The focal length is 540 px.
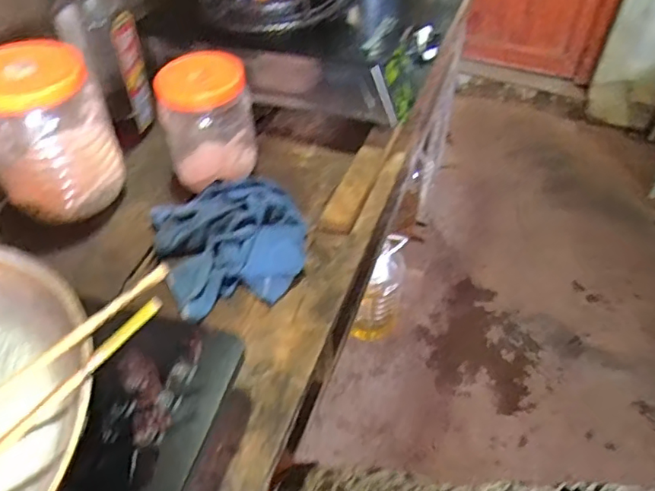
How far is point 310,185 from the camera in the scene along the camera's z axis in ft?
2.260

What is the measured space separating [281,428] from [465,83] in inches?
87.43

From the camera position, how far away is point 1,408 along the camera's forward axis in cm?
39.6

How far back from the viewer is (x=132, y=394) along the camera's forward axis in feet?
1.342

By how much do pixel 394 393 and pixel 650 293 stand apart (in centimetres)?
94.1

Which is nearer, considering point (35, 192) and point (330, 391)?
point (35, 192)

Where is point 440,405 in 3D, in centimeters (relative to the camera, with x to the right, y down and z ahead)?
(28.6, 40.7, 137.8)

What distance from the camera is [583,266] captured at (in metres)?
1.868

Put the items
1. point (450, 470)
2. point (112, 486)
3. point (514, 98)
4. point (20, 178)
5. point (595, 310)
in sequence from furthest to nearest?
1. point (514, 98)
2. point (595, 310)
3. point (450, 470)
4. point (20, 178)
5. point (112, 486)

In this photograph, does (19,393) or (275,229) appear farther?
(275,229)

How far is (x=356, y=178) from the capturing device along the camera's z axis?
0.659 meters

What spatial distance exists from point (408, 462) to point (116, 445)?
3.377 ft

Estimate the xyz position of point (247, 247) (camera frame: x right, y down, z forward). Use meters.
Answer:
(-0.083, 0.002, 0.564)

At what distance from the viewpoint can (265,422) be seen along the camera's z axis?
1.505ft

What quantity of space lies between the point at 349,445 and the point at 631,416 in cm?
72.1

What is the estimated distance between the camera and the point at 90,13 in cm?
62.9

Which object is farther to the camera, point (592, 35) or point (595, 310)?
point (592, 35)

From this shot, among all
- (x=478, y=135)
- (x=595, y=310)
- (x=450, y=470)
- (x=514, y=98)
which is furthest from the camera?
(x=514, y=98)

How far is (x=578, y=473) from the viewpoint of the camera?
1312 mm

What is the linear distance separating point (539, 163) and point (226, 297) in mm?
1632

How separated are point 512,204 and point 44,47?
158.7 cm

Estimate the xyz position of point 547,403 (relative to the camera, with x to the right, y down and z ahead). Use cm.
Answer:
(55.6, 39.9, 137.0)

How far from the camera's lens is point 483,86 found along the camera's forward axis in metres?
2.361
